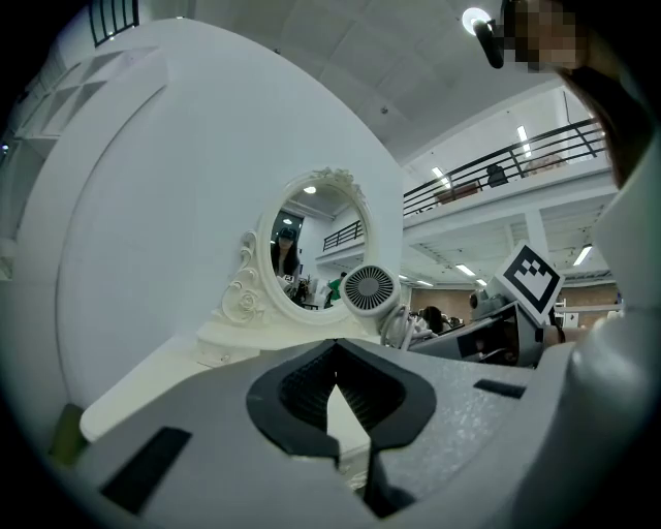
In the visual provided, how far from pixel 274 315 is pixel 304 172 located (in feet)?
1.971

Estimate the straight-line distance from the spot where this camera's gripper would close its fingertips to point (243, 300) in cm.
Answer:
46.1

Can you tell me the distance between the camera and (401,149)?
12.223ft

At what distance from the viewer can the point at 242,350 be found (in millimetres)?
352

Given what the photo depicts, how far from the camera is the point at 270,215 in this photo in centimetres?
53.7

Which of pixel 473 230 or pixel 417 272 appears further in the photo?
pixel 417 272

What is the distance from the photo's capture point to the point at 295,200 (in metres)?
0.636

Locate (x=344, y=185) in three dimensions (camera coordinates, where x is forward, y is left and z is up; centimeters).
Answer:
(70.9, -5.9, 37.9)

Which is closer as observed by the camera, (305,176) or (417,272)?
(305,176)

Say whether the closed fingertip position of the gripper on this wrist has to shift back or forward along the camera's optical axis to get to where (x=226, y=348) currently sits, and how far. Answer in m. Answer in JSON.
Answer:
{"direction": "forward", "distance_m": 0.222}

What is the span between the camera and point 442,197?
8.913 ft

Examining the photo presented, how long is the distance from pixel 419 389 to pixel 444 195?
3765 mm

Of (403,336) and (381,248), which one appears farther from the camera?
(381,248)

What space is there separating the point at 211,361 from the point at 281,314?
268 mm

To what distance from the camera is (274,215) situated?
0.546 metres

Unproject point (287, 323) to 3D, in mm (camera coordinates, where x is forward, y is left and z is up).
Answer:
(535, 162, -220)

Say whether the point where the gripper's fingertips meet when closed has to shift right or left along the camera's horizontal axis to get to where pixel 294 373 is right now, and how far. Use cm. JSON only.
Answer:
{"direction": "left", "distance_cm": 2.5}

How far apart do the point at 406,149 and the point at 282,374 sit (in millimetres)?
5332

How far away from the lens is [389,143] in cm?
382.3

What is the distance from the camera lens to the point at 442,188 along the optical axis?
9.144 feet

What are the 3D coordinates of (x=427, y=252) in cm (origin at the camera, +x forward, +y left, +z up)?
(366.5, -244.4, 28.1)

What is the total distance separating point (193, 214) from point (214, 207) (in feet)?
0.260

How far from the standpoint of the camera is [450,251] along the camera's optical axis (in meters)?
3.391

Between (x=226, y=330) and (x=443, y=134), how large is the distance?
17.178 feet

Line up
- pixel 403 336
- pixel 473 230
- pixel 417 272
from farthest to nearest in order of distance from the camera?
pixel 417 272 > pixel 473 230 > pixel 403 336

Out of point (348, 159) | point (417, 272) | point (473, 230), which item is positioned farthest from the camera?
point (417, 272)

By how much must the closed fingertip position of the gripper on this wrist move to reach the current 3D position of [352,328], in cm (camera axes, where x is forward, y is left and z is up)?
(55.1, -8.3, -23.4)
